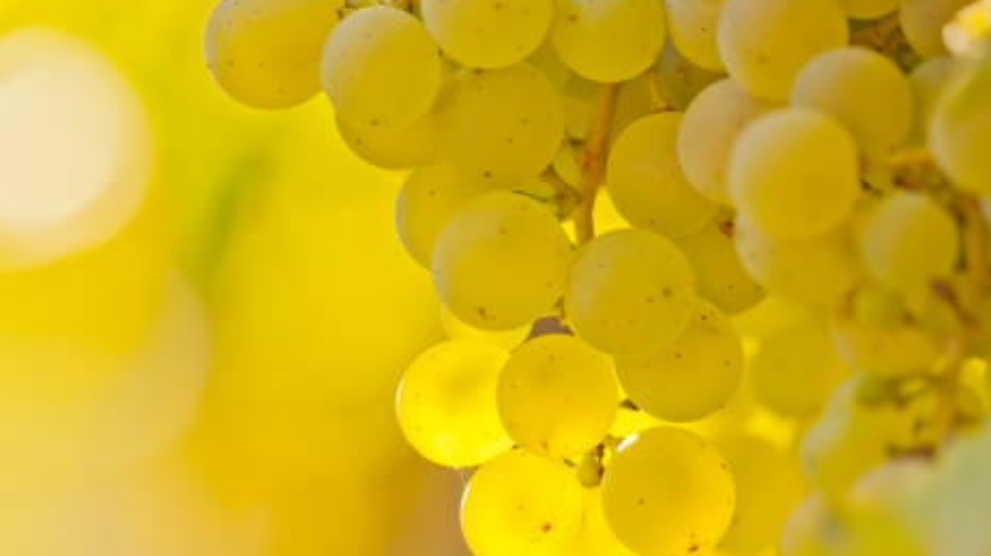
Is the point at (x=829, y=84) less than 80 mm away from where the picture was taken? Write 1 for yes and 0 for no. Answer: 0
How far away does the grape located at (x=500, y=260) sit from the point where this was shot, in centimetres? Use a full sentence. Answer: The distance from the camera to the grape located at (x=500, y=260) is 22.1 cm.
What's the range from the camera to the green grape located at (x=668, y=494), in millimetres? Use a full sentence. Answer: In this image, the depth of the green grape located at (x=668, y=494) is roughly 220 mm.
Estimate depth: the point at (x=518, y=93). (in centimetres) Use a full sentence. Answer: Measured from the camera, the point at (x=518, y=93) is 22.5 cm away.
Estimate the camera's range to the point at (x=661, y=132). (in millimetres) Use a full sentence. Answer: The point at (x=661, y=132) appears at a camera distance of 223 mm.
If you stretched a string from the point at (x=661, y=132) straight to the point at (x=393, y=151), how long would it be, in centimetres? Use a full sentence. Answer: The real-world distance between the point at (x=661, y=132) and the point at (x=393, y=151) is approximately 3.0 cm.
